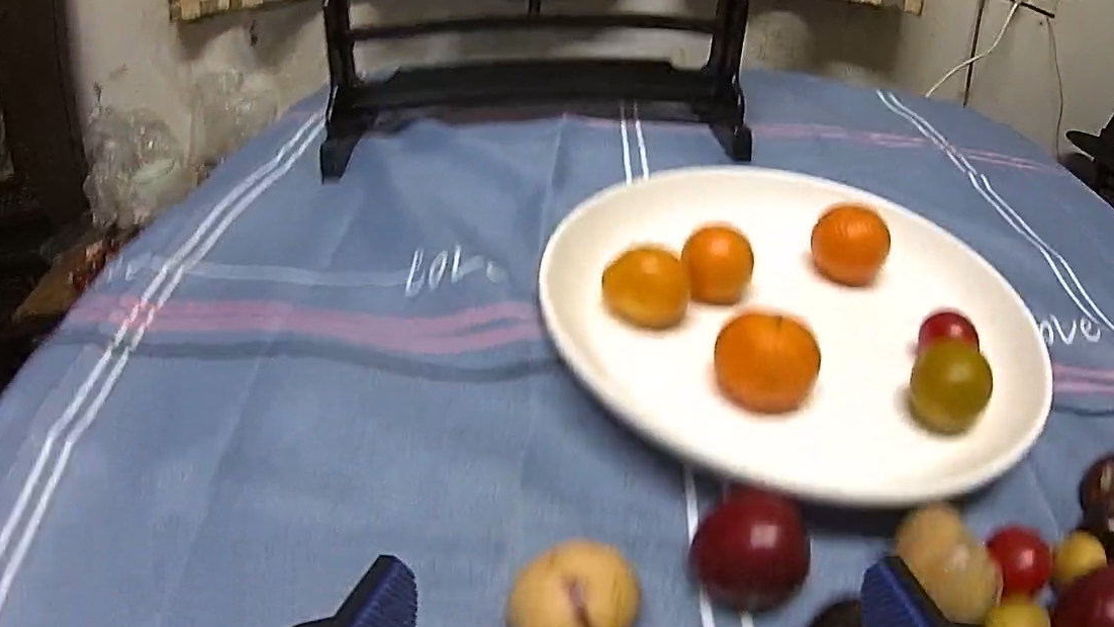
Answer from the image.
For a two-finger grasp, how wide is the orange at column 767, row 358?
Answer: roughly 1.7 inches
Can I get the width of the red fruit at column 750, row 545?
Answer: roughly 1.5 inches
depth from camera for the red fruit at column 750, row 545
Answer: roughly 7.1 inches
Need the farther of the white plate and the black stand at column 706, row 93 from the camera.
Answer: the black stand
